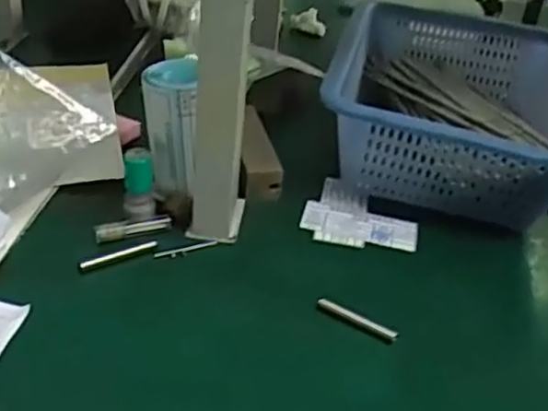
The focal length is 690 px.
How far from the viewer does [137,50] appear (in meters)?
0.830

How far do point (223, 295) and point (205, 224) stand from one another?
0.058 metres

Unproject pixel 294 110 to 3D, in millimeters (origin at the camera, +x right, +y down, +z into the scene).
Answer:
(21, -99, 714)

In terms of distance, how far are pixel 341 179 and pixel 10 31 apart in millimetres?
465

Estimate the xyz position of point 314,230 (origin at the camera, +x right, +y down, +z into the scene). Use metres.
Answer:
(0.033, 0.021, 0.561)

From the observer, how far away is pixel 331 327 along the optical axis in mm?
474

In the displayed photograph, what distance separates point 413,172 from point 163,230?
0.208 metres

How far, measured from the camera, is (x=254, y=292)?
0.504 metres

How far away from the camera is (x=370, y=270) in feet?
1.732

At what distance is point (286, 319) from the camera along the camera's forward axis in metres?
0.485

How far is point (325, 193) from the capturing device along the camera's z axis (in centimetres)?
60.6

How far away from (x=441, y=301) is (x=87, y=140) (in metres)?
0.315

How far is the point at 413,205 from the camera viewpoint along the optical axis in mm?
585

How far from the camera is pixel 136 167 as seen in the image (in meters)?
0.521

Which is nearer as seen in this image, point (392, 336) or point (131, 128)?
point (392, 336)

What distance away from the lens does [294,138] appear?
673 millimetres

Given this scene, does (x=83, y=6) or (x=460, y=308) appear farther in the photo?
(x=83, y=6)

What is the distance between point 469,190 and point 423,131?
0.067 m

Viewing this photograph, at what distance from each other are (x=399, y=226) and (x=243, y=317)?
16.3 cm

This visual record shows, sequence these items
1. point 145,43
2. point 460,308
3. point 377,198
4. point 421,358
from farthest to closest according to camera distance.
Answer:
point 145,43 → point 377,198 → point 460,308 → point 421,358

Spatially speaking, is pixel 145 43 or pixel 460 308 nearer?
pixel 460 308

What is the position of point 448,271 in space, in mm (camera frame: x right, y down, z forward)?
(138, 52, 537)

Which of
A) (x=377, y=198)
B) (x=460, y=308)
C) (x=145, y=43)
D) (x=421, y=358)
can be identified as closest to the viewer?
(x=421, y=358)
